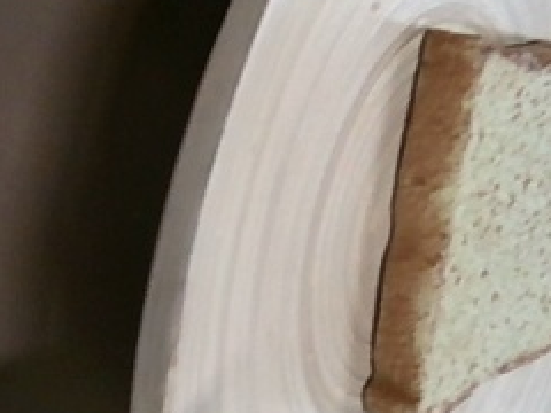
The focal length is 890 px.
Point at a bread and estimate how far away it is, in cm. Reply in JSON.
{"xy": [531, 138], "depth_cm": 27.6}
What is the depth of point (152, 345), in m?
0.142
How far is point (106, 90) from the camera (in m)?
0.170
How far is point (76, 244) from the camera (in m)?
0.174
